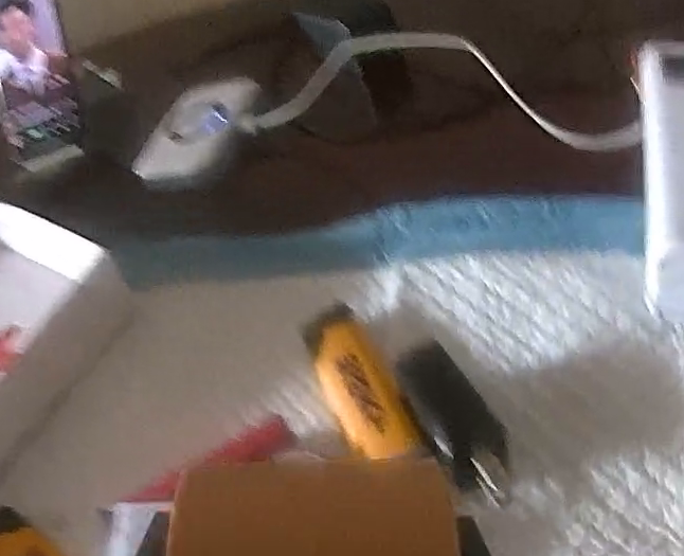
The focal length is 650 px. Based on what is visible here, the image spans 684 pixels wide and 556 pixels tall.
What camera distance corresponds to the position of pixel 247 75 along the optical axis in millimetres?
472

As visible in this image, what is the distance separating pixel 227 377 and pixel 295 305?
0.04 m

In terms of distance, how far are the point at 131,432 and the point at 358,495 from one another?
0.619 ft

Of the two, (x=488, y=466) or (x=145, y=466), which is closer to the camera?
(x=488, y=466)

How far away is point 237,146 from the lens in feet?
1.30

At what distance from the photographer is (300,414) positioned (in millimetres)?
250

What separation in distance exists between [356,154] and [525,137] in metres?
0.09

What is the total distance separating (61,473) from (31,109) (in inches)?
12.18

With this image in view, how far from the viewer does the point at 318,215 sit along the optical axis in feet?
1.09

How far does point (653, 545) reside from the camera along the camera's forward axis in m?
0.17

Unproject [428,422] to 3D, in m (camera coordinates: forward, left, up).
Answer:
(0.206, -0.028, -0.046)

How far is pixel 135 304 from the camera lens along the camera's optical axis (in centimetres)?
32.3

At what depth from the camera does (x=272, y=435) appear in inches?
9.00

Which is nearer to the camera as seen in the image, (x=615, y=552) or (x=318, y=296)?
(x=615, y=552)

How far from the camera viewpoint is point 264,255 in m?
0.32

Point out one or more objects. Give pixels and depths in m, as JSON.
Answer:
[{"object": "white charger", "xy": [199, 130], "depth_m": 0.400}, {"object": "black plug", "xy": [453, 427], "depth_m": 0.198}]

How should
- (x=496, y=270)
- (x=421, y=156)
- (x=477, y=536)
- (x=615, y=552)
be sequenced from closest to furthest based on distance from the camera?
(x=477, y=536)
(x=615, y=552)
(x=496, y=270)
(x=421, y=156)

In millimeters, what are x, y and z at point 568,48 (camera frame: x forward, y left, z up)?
(386, -145, 151)
